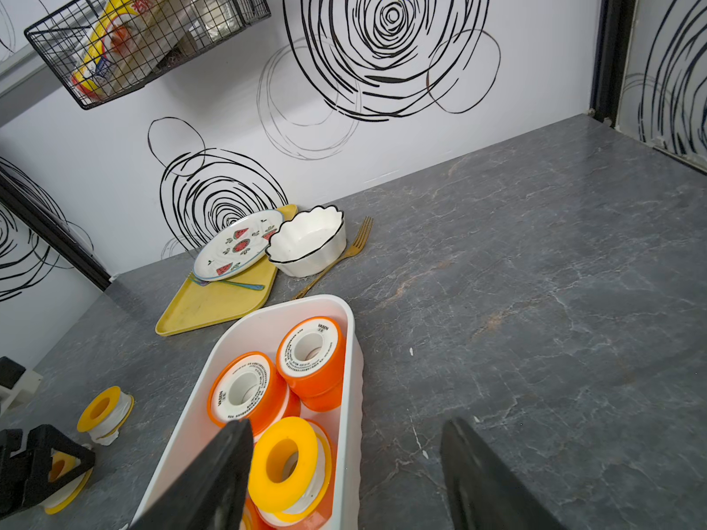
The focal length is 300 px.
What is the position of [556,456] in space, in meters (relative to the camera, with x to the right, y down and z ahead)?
(0.139, 0.123, 0.208)

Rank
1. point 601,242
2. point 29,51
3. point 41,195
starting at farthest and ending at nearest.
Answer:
point 41,195
point 29,51
point 601,242

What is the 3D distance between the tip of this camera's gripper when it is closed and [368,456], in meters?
0.18

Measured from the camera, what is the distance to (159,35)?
0.36 meters

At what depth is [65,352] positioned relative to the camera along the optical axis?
0.58 metres

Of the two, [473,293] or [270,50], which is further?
[270,50]

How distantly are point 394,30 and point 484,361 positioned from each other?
0.50 m

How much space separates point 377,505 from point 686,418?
21.4 cm

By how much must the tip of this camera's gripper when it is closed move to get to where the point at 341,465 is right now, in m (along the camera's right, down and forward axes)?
(-0.006, 0.069, 0.094)

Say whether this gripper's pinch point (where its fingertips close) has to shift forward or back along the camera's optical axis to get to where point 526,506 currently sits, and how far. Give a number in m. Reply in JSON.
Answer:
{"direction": "back", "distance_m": 0.034}

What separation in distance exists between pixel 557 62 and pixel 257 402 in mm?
654

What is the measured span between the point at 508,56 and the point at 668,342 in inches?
18.47

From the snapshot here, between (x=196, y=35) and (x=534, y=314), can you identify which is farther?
(x=196, y=35)

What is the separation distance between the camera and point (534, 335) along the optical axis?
0.897 feet

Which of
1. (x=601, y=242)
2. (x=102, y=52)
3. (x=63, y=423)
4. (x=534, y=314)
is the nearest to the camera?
(x=534, y=314)

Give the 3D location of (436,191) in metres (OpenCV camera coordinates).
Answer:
(0.140, -0.116, 0.506)

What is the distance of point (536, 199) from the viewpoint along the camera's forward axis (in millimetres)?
404

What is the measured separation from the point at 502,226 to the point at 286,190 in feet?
1.47

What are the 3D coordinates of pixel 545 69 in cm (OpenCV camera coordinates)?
(32.6, -31.0, 51.1)

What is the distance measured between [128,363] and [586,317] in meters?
0.62

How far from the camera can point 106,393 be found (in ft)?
1.31

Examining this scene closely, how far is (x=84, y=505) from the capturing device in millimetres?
312

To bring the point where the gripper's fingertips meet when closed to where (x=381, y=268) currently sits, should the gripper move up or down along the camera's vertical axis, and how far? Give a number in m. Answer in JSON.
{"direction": "up", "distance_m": 0.046}

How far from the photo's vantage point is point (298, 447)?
220mm

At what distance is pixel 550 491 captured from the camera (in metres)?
0.20

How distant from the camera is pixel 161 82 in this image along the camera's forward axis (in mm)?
556

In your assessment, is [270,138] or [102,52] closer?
[102,52]
